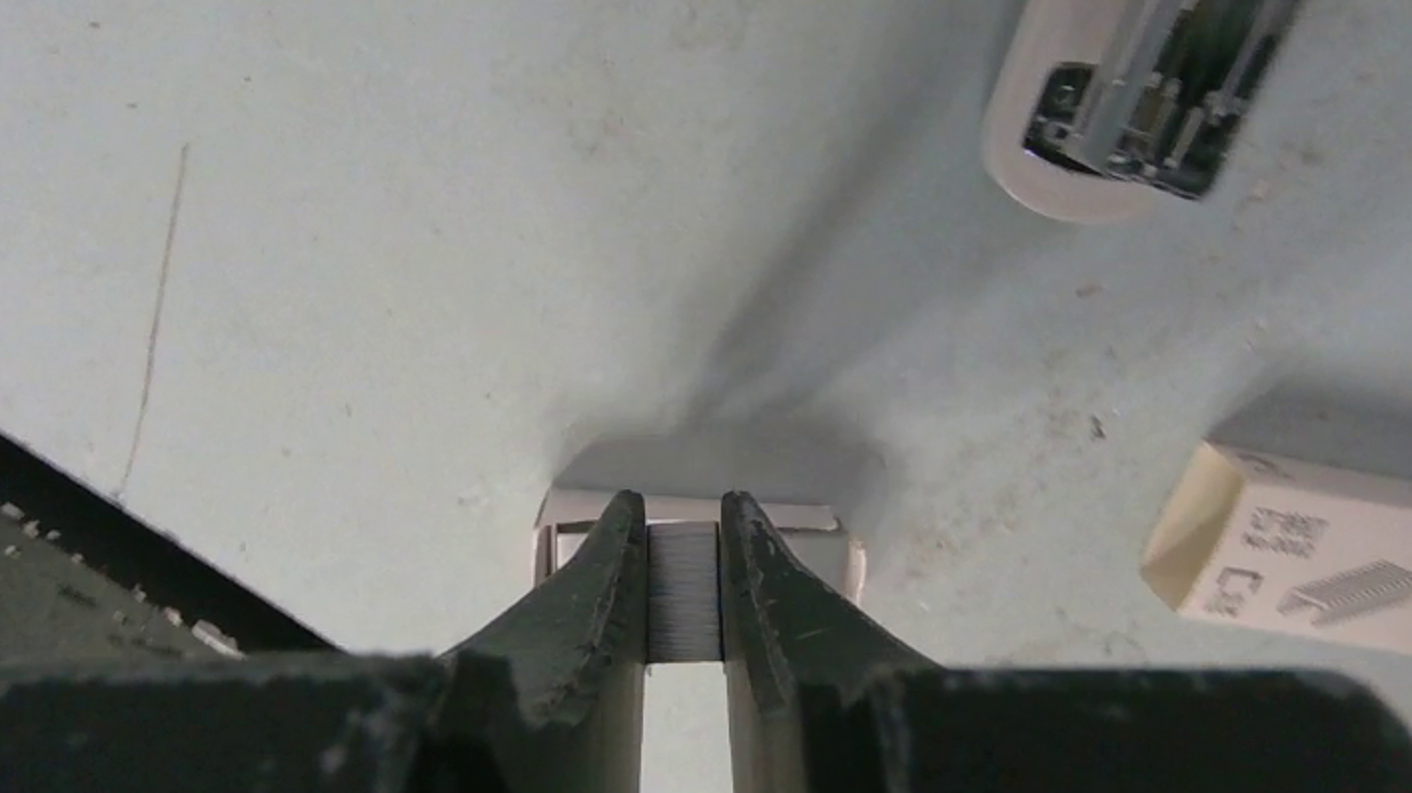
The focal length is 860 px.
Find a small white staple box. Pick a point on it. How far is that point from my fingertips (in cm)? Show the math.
Where the fingertips would meet: pixel (684, 510), depth: about 14.9 cm
Small white staple box: pixel (1331, 554), depth: about 15.0 cm
Ahead = object depth - fingertip depth = 15.0 - 14.9 = 0.1 cm
Right of the fingertips: about 11.4 cm
Down from the fingertips: about 0.8 cm
Distance = sqrt(ahead^2 + right^2 + down^2) = sqrt(0.1^2 + 11.4^2 + 0.8^2) = 11.4 cm
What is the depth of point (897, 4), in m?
0.127
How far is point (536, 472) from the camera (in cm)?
16.5
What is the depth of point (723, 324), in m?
0.150
